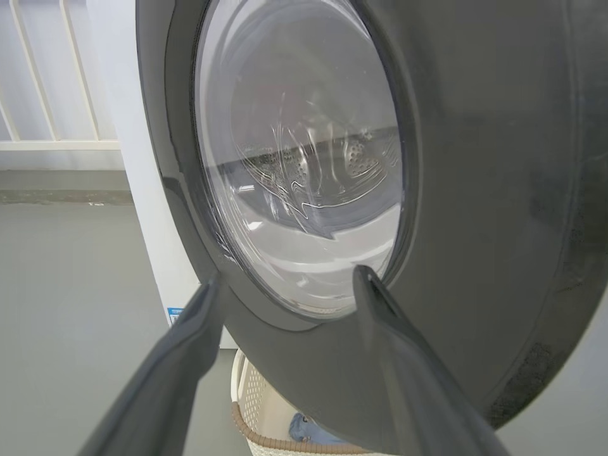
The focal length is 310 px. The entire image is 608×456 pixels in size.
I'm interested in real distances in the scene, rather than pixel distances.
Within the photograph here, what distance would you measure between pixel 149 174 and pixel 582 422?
84.2 cm

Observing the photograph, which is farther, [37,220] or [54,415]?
[37,220]

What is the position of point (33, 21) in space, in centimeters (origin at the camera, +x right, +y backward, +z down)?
(-94.9, -101.5, -72.8)

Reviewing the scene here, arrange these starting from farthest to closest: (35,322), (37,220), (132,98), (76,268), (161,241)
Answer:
(37,220) → (76,268) → (35,322) → (161,241) → (132,98)

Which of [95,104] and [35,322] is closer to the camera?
[35,322]

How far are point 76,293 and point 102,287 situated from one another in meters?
0.062

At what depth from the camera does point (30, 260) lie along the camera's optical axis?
0.916 metres

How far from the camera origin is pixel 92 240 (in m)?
1.028

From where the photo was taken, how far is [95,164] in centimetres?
140.1

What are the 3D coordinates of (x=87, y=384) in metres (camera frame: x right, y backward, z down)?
(-0.414, -0.583, 0.299)

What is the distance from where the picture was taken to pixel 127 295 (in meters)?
0.803

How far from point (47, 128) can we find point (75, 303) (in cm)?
87.2

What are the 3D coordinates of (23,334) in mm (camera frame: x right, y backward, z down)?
(-631, -676, 241)

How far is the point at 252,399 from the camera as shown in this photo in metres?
0.510

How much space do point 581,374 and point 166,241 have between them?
84.6 centimetres

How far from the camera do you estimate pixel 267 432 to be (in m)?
0.526

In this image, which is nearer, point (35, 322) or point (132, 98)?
point (132, 98)

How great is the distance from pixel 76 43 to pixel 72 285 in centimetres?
88.3

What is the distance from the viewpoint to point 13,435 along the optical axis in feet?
1.611

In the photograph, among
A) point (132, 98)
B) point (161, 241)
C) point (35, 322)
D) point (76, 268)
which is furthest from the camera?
point (76, 268)

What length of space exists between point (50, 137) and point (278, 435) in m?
1.422

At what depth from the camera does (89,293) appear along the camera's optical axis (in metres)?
0.803

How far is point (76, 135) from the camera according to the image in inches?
48.84
